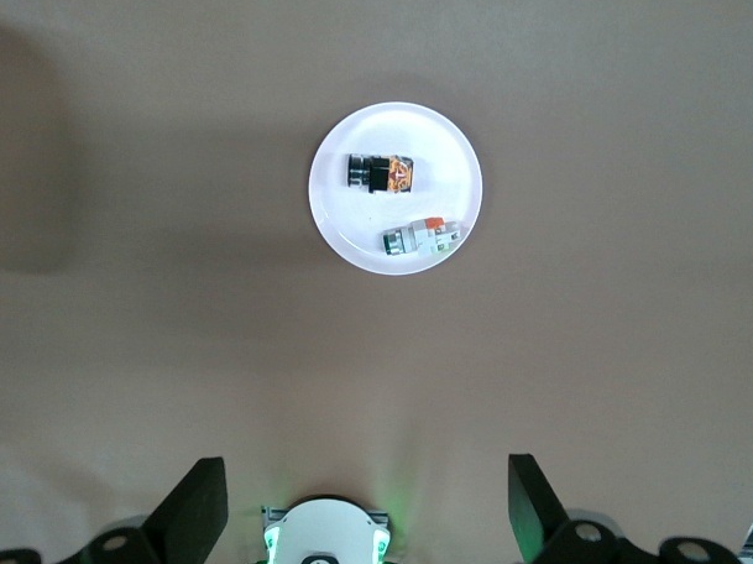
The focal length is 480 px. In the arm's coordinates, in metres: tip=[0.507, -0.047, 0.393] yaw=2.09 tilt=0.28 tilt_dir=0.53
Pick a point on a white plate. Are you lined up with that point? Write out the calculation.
White plate: at (353, 217)
Where the gripper would land: (383, 204)
Offset right in the image ≈ -0.034 m
Offset up in the image ≈ -0.013 m
Image right, in the arm's axes = (cos(yaw), sin(yaw)) = (cos(2.09), sin(2.09)) = (-0.496, 0.868)
Image up, in the arm's axes = (-sin(yaw), cos(yaw)) = (-0.868, -0.496)
Move = offset right × image right + offset up × image up = -0.034 × (-0.496, 0.868) + (-0.013) × (-0.868, -0.496) = (0.028, -0.023) m
Goal = tip + move = (0.507, -0.047) + (0.028, -0.023) = (0.535, -0.070) m
Length of the move = √(0.028² + (-0.023)²) = 0.036 m
Lined up (within 0.02 m)? 0.036 ≥ 0.02, so no
